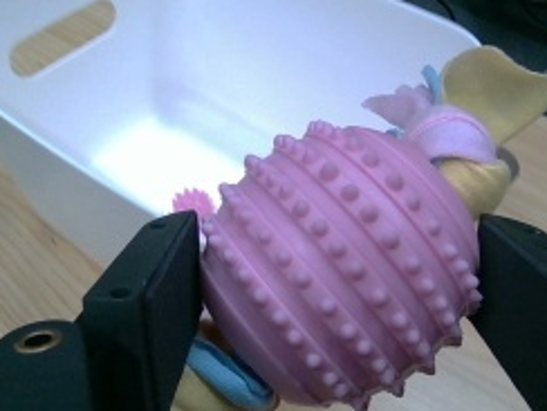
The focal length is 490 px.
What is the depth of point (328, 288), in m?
0.083
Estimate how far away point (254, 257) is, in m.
0.087
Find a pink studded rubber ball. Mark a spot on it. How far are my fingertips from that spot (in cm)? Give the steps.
Where the fingertips would meet: at (335, 259), depth: about 11.2 cm
Pink studded rubber ball: at (341, 257), depth: about 8.2 cm
Forward = object depth - fingertip depth = 8.2 - 11.2 = -3.0 cm
Right of the fingertips: about -0.1 cm
Down from the fingertips: about -0.2 cm
Distance = sqrt(forward^2 + right^2 + down^2) = sqrt((-3.0)^2 + (-0.1)^2 + (-0.2)^2) = 3.0 cm
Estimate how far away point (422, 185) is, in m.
0.087
